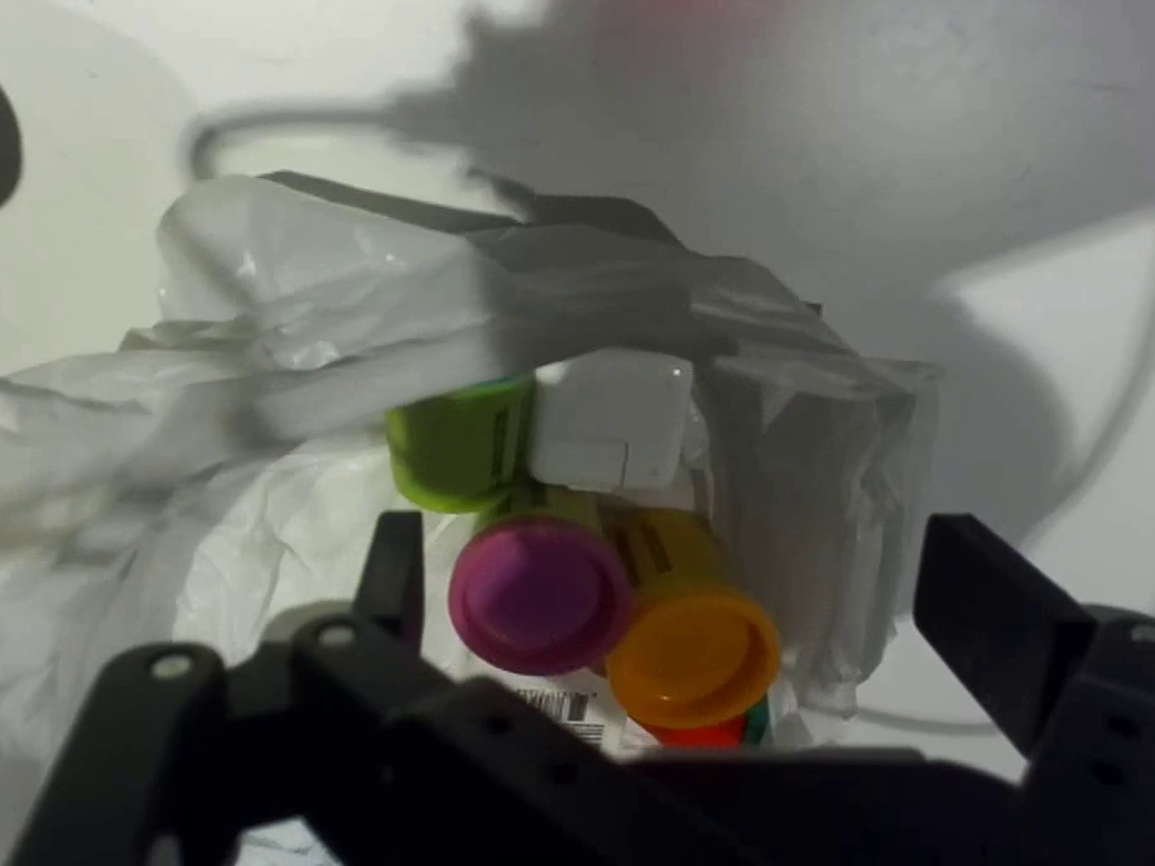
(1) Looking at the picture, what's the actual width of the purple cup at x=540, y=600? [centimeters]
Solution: I'd say 5.0 cm.
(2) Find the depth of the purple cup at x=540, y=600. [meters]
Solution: 0.259 m or so.
